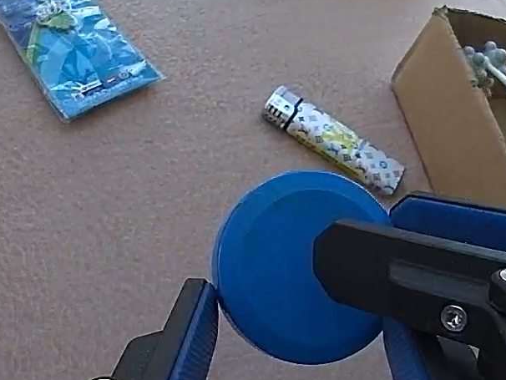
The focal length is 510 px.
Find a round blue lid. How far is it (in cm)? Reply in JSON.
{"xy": [272, 298], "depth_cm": 11.9}
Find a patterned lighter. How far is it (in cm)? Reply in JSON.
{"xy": [290, 114], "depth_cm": 26.7}
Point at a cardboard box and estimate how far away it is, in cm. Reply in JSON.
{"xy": [481, 148], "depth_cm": 24.2}
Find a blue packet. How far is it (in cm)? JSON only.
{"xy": [82, 61], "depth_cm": 24.2}
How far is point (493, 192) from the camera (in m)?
0.235
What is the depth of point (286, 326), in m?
0.117
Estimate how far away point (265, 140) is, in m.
0.264
